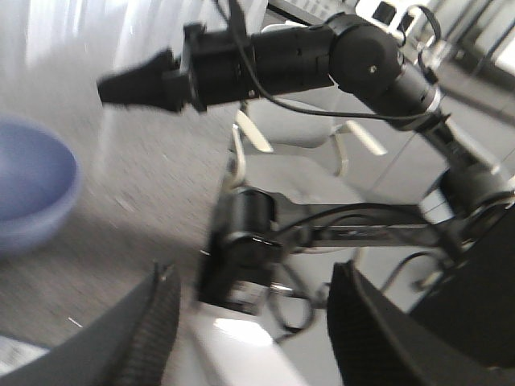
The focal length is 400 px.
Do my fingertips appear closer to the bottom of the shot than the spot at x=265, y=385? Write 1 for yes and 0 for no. 0.
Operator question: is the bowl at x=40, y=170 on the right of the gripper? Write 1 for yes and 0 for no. 0
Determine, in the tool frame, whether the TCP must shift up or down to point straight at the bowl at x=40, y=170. Shift down.
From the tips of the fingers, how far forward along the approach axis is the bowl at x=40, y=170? Looks like 31.4 cm.
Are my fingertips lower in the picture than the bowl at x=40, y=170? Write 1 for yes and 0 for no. 1.
